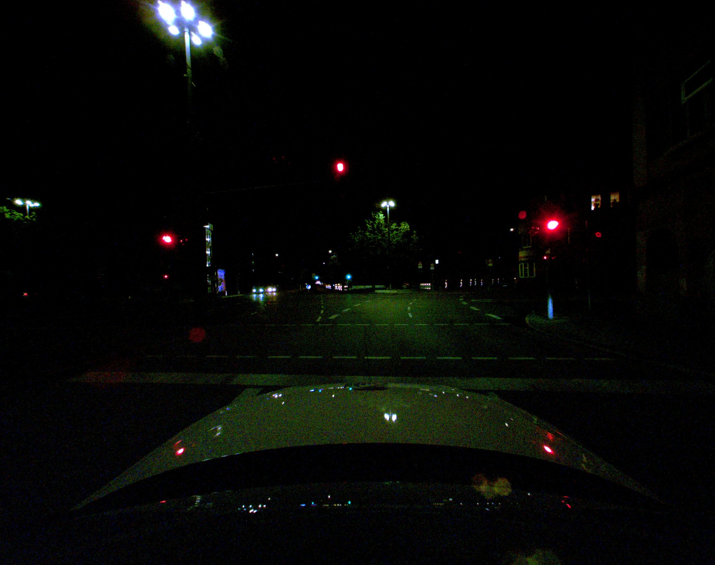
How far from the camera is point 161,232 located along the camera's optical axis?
5925 centimetres

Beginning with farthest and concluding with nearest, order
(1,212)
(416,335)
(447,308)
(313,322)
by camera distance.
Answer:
(1,212) → (447,308) → (313,322) → (416,335)

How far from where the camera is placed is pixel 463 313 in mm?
12067

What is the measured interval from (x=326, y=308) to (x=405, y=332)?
339 inches

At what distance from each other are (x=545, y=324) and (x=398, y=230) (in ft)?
121

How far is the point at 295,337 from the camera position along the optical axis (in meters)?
7.57

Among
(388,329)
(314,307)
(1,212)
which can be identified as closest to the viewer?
(388,329)

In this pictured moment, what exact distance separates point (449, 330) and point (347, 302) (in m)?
12.6

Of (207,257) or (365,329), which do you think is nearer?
(365,329)

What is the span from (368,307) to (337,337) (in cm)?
871

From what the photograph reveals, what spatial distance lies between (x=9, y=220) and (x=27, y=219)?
4.09 feet

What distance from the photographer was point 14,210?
2849 centimetres

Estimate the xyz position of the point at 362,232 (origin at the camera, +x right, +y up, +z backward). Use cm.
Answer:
(-3, 744, -4211)

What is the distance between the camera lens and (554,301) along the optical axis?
15.4 m

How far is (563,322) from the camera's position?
8.68 meters

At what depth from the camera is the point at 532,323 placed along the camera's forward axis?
8994mm

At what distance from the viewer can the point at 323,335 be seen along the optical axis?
7683 mm

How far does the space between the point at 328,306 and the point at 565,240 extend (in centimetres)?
1261

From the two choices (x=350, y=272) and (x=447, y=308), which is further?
(x=350, y=272)

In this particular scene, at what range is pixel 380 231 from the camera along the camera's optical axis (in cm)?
4232

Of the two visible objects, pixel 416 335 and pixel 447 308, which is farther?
pixel 447 308

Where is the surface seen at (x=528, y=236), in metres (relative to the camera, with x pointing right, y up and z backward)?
(17.63, 4.67, -28.46)

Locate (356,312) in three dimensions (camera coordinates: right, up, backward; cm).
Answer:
(-30, -157, -1359)
